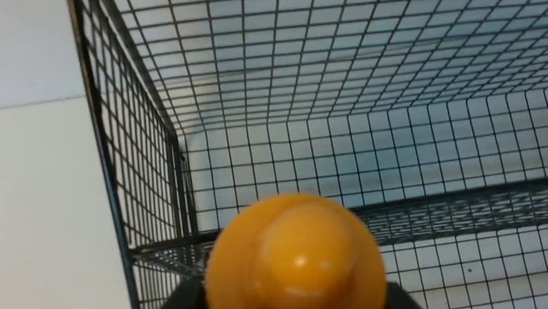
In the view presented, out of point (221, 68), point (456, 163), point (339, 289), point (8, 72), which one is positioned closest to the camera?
point (339, 289)

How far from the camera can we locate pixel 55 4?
289 millimetres

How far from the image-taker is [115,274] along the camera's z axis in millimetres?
371

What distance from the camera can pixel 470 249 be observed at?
0.375 metres

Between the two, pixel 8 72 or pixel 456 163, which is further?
pixel 456 163

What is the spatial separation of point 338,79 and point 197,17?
111mm

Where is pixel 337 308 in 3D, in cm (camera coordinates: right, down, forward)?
(1.0, 2.5, 9.1)

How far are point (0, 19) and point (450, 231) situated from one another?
28.5 centimetres

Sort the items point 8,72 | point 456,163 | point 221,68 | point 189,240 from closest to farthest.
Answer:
point 189,240 < point 221,68 < point 8,72 < point 456,163

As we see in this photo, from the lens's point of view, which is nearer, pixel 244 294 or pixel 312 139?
pixel 244 294

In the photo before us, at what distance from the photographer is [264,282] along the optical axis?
0.089 meters

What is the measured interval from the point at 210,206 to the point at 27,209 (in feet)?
0.402

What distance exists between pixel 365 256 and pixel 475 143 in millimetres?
322

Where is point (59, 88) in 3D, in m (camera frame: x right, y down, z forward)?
(-0.143, -0.044, 0.383)

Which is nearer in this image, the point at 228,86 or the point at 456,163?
the point at 228,86

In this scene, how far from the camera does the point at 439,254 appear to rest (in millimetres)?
374

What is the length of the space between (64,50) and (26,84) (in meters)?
0.052

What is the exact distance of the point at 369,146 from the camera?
0.395m

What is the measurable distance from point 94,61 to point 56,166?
23.4 cm

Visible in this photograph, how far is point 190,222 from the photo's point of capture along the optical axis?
36.6cm

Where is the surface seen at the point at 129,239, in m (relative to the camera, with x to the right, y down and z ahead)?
(-0.047, 0.028, 0.184)

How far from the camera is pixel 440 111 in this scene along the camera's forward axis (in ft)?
1.321

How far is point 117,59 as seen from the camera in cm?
21.8
